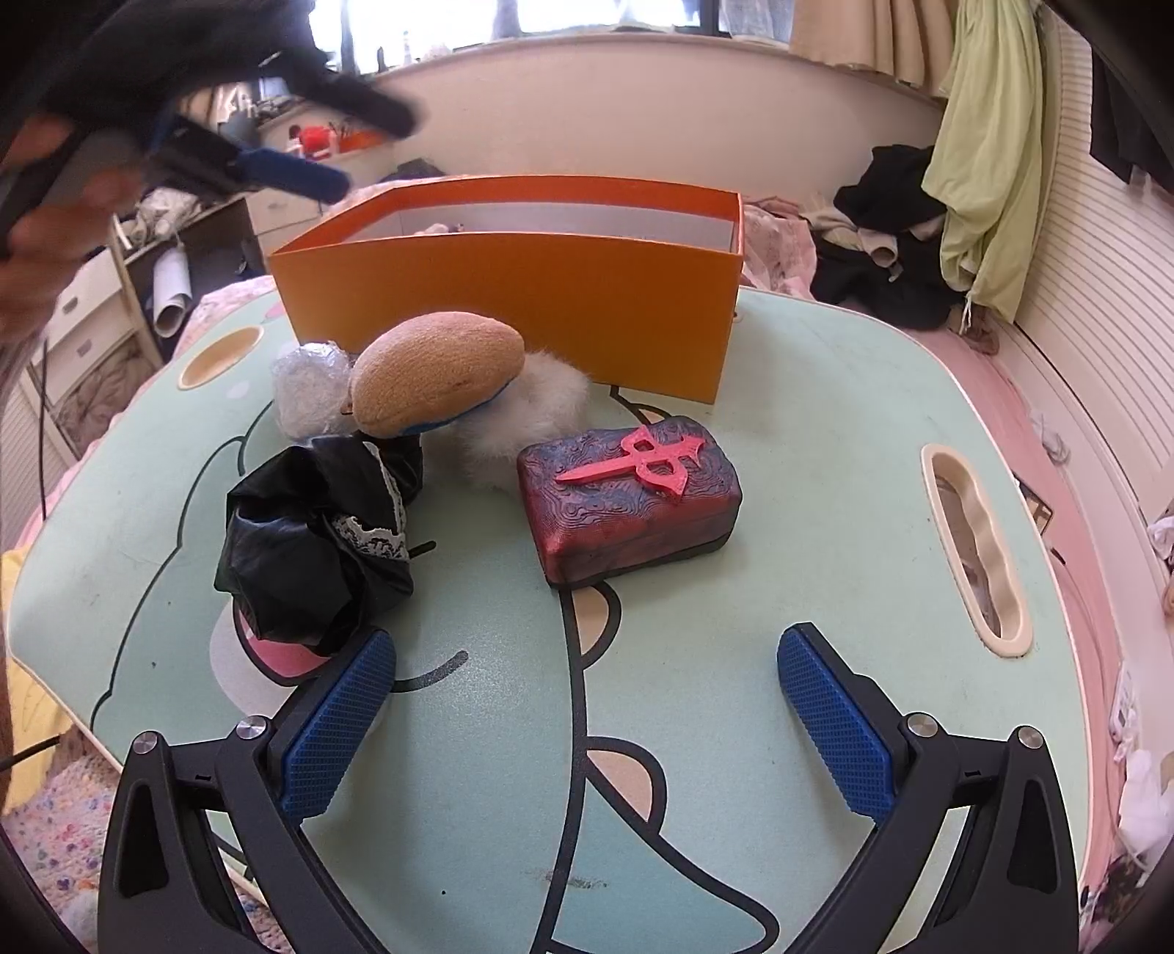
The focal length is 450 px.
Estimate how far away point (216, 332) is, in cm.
28.0
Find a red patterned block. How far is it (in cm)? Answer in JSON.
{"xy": [613, 514], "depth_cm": 11.6}
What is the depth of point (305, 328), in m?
0.204
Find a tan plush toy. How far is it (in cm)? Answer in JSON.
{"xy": [438, 365], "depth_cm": 11.9}
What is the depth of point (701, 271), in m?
0.144
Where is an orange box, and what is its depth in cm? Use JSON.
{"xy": [617, 276], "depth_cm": 15.2}
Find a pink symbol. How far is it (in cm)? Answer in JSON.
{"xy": [642, 452], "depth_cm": 13.1}
